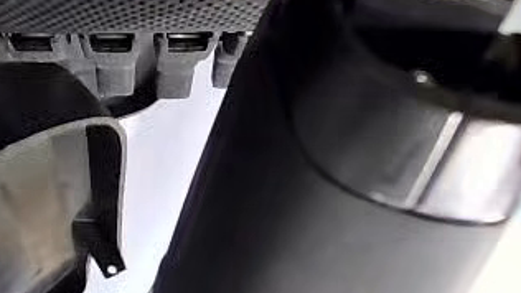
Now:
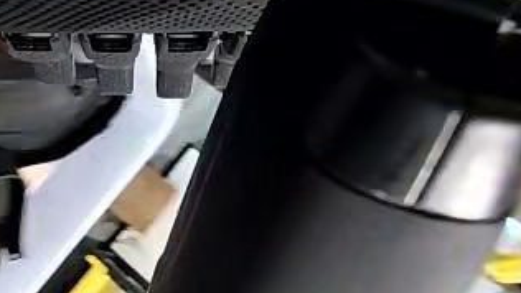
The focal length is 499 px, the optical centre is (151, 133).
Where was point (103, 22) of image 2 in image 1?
on the gripper
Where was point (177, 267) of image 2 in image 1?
on the gripper
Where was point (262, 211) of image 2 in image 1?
on the gripper
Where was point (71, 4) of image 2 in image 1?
on the gripper
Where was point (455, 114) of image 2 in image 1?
on the gripper
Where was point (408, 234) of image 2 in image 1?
on the gripper
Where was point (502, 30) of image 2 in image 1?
on the gripper
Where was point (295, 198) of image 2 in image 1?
on the gripper
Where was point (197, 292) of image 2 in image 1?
on the gripper
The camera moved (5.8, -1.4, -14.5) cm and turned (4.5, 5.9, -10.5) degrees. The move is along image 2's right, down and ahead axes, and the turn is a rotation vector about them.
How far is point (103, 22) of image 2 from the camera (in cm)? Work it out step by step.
Same point in image 1: it moves with the camera, so can't triangulate
Depth ≈ 8.9 cm
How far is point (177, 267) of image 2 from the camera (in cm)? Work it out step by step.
Same point in image 1: it moves with the camera, so can't triangulate
Depth ≈ 6.8 cm
